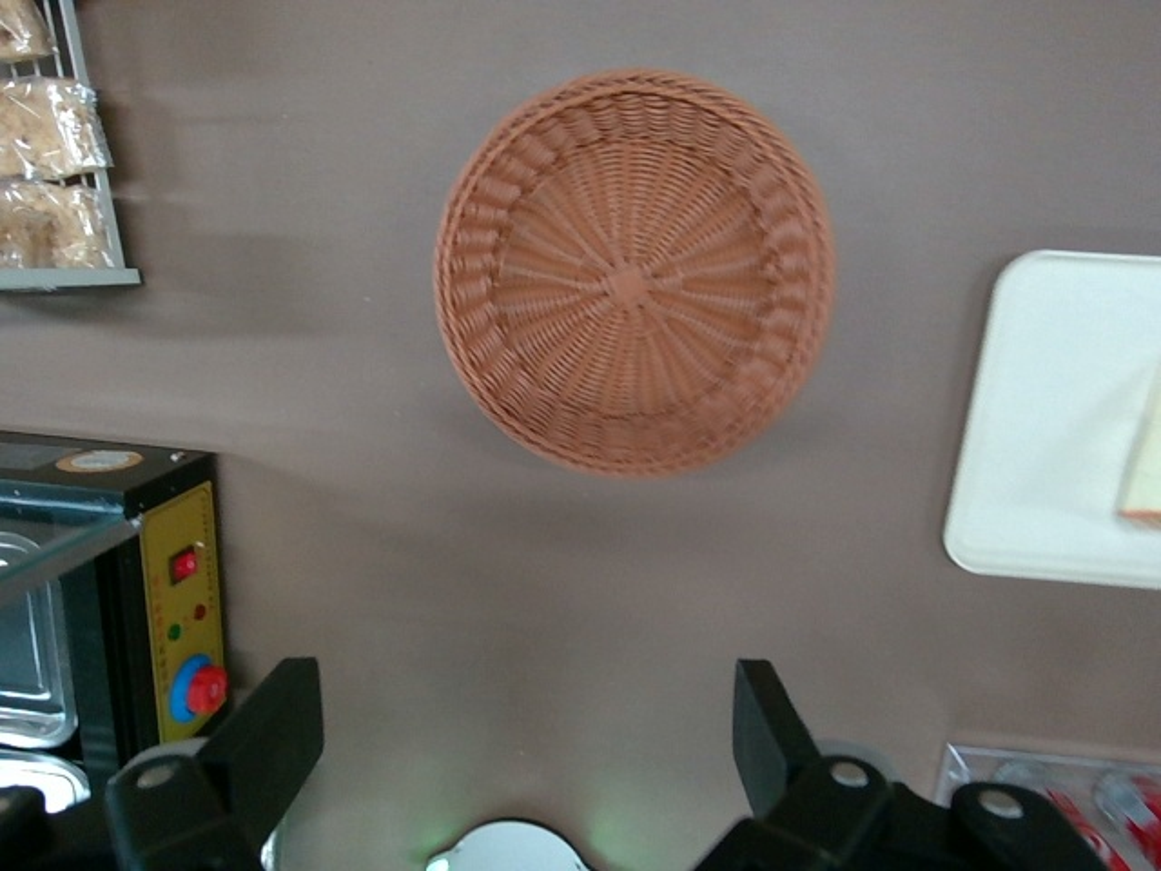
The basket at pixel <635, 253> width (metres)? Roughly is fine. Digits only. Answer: 0.29
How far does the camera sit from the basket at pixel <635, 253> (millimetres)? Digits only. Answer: 558
